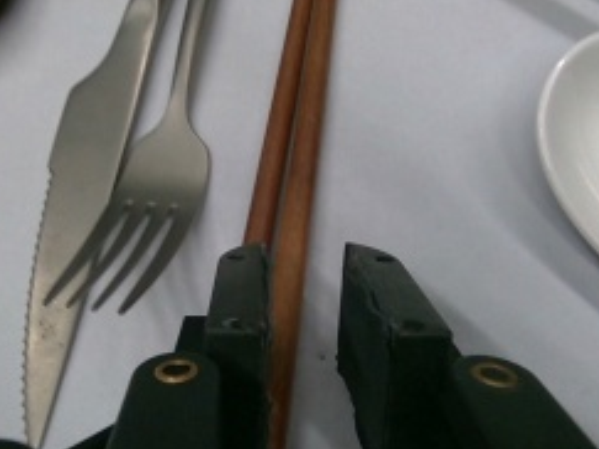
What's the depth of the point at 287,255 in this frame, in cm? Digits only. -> 12.4
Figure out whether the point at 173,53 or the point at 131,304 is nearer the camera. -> point at 131,304
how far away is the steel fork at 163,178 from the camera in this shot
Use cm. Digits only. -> 13.5
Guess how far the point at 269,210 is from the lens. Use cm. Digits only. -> 13.1
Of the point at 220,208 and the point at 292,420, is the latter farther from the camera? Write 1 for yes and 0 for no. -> 0
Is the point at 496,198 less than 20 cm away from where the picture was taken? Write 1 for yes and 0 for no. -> 1
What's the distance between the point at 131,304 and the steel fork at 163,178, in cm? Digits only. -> 3.3
